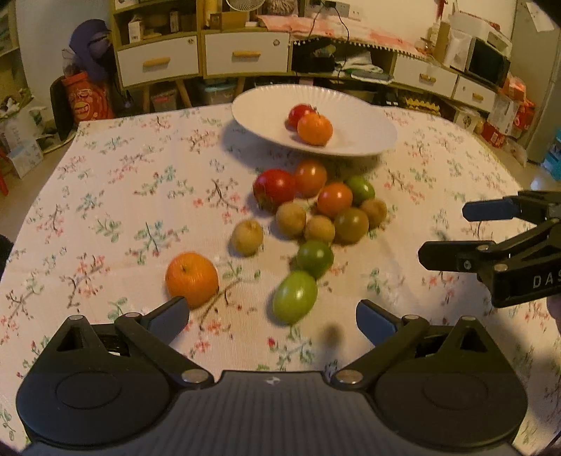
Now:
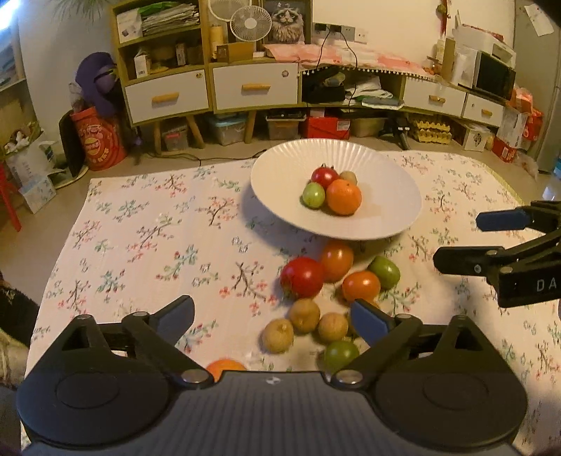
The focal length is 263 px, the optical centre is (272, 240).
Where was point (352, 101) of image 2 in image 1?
[341, 73]
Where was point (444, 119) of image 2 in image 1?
[434, 99]
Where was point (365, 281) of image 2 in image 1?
[339, 194]
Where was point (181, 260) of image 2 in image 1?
[160, 179]
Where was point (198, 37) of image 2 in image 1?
[193, 6]
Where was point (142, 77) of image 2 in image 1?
[134, 42]
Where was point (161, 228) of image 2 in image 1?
[143, 155]
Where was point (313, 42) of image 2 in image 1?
[306, 15]
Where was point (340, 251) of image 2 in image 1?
[314, 168]
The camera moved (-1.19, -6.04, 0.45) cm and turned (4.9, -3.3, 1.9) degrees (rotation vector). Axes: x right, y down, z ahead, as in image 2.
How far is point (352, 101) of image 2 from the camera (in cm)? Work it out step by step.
Match in image 1: (341, 73)
Lens distortion: too large to triangulate
Estimated depth ≈ 103.9 cm
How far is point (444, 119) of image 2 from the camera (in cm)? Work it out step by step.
Match in image 1: (434, 99)
Lens distortion: too large to triangulate
Estimated depth ≈ 118.9 cm
